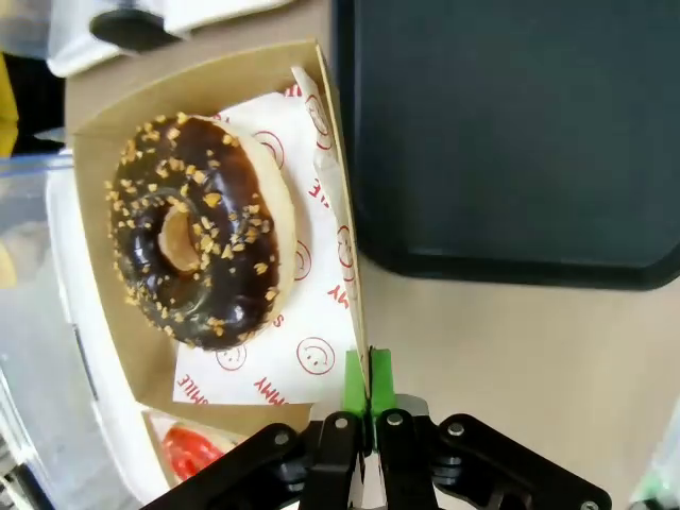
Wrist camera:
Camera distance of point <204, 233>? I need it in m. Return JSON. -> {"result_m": 0.121}
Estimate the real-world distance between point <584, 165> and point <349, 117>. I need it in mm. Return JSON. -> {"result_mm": 157}
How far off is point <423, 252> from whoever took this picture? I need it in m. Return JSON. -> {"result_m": 0.249}
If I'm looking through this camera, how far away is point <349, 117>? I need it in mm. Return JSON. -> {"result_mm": 237}
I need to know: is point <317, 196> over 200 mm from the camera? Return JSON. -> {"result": false}
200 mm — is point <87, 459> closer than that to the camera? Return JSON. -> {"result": false}
